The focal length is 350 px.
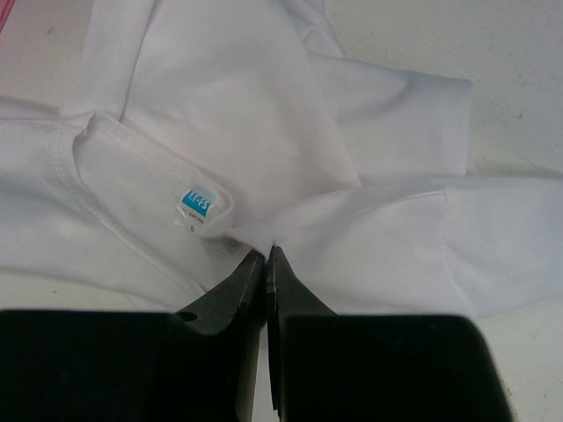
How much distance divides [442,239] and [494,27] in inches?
6.19

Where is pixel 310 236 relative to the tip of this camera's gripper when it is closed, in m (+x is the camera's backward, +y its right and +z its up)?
(-0.058, 0.023, 0.005)

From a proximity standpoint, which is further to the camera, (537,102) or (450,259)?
(537,102)

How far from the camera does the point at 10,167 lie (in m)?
0.204

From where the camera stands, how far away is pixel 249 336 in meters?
0.070

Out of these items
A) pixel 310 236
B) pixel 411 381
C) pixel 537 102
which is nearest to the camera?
pixel 411 381

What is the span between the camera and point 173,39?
206 mm

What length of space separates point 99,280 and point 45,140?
0.331 ft

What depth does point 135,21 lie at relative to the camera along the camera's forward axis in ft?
0.652

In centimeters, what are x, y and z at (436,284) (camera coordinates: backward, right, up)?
(-21.9, 9.9, -4.4)

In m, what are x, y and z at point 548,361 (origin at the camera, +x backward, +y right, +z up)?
(-0.242, 0.189, -0.103)

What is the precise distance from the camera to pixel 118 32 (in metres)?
0.200

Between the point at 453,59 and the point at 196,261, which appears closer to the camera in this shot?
the point at 196,261

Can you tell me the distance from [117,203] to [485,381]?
0.221 m

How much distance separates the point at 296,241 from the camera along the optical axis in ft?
0.677

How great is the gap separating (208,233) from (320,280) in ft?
0.241

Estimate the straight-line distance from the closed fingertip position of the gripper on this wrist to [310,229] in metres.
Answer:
0.063

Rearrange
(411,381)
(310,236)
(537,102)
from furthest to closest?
(537,102), (310,236), (411,381)

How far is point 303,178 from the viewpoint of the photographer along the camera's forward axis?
0.726 ft

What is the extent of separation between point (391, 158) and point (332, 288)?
0.296 feet

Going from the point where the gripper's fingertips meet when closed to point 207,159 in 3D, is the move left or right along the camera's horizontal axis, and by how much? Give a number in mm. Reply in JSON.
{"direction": "left", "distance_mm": 42}

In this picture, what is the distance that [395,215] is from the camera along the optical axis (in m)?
0.210

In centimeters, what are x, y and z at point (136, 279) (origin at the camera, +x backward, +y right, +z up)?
(-24.1, -10.2, -4.4)

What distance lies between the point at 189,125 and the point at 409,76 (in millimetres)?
145

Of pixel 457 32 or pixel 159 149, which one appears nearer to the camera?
pixel 159 149

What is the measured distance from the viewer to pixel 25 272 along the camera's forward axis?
252 millimetres

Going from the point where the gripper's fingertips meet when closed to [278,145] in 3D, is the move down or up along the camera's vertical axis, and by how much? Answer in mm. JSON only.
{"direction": "up", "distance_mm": 61}
